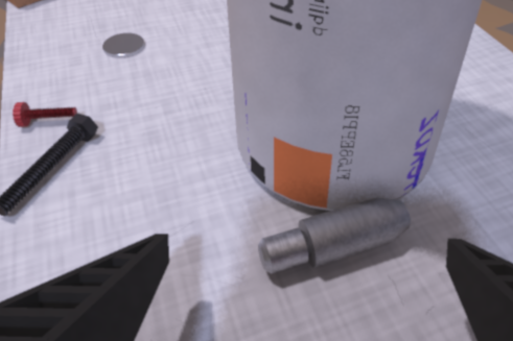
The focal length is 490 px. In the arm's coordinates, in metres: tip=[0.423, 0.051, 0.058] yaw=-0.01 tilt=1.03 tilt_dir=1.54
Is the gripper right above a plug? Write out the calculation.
Plug: at (335, 235)
Going straight down, the gripper lands at: (303, 297)
Error right in the picture ≈ 0.009 m
Error up in the picture ≈ 0.012 m
Picture right, in the arm's axes = (cos(yaw), sin(yaw)) = (cos(-0.01), sin(-0.01)) = (1.000, -0.010)
Picture up, in the arm's axes = (-sin(yaw), cos(yaw)) = (0.010, 1.000)
Move = error right * picture right + error up * picture up = 0.009 * (1.000, -0.010) + 0.012 * (0.010, 1.000) = (0.009, 0.012) m
Target = tip + move = (0.423, 0.051) + (0.009, 0.012) = (0.432, 0.063) m
Length of the move = sqrt(0.009^2 + 0.012^2) = 0.015 m
Lined up (within 0.02 m)? 0.015 < 0.02, so yes
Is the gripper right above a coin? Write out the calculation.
Coin: at (123, 45)
Going straight down, the gripper lands at: (303, 297)
Error right in the picture ≈ -0.086 m
Error up in the picture ≈ 0.122 m
Picture right, in the arm's axes = (cos(yaw), sin(yaw)) = (cos(-0.01), sin(-0.01)) = (1.000, -0.010)
Picture up, in the arm's axes = (-sin(yaw), cos(yaw)) = (0.010, 1.000)
Move = error right * picture right + error up * picture up = -0.086 * (1.000, -0.010) + 0.122 * (0.010, 1.000) = (-0.085, 0.123) m
Target = tip + move = (0.423, 0.051) + (-0.085, 0.123) = (0.338, 0.174) m
Length of the move = sqrt((-0.085)^2 + 0.123^2) = 0.150 m
Lined up (within 0.02 m)? 0.150 >= 0.02, so no
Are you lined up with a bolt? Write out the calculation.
Bolt: at (46, 164)
Going straight down, the gripper lands at: (303, 297)
Error right in the picture ≈ -0.088 m
Error up in the picture ≈ 0.041 m
Picture right, in the arm's axes = (cos(yaw), sin(yaw)) = (cos(-0.01), sin(-0.01)) = (1.000, -0.010)
Picture up, in the arm's axes = (-sin(yaw), cos(yaw)) = (0.010, 1.000)
Move = error right * picture right + error up * picture up = -0.088 * (1.000, -0.010) + 0.041 * (0.010, 1.000) = (-0.088, 0.042) m
Target = tip + move = (0.423, 0.051) + (-0.088, 0.042) = (0.335, 0.093) m
Length of the move = sqrt((-0.088)^2 + 0.042^2) = 0.098 m
Lined up (within 0.02 m)? 0.098 >= 0.02, so no
